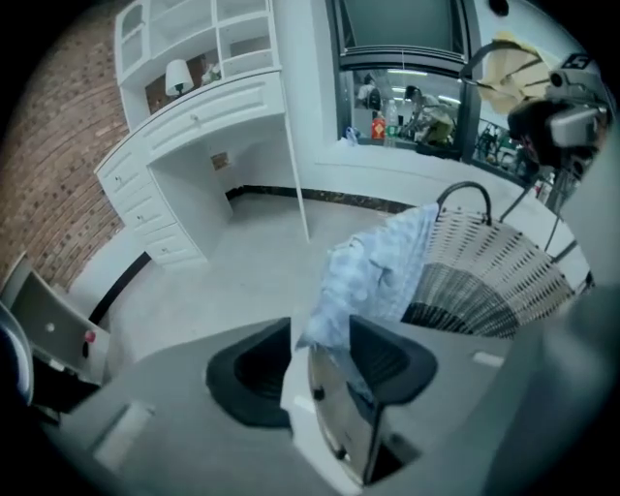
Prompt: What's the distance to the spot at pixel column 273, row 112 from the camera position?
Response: 36.1 cm.

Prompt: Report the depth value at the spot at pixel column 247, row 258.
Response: 73.1 cm.

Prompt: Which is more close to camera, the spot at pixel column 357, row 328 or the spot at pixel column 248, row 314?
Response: The spot at pixel column 357, row 328.

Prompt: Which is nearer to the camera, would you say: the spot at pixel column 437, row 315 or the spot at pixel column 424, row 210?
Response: The spot at pixel column 424, row 210.

